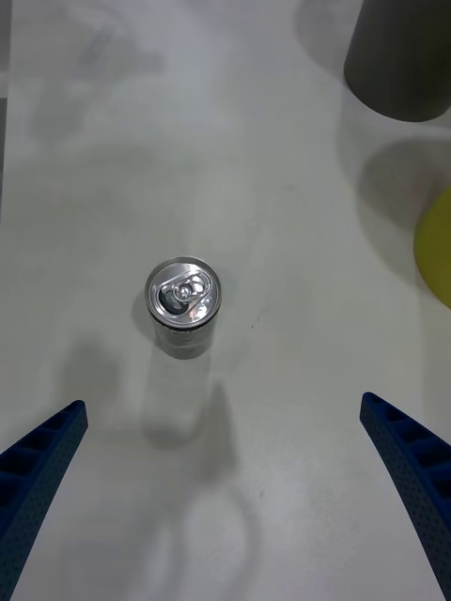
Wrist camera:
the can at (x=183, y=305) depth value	24.2 cm.
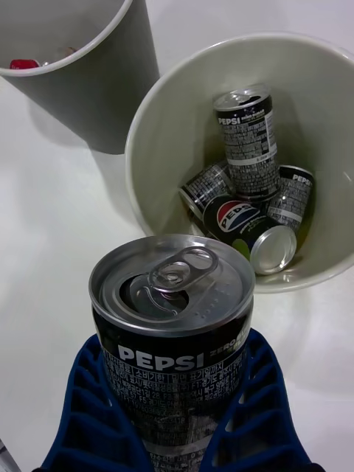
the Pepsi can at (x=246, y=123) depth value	27.5 cm.
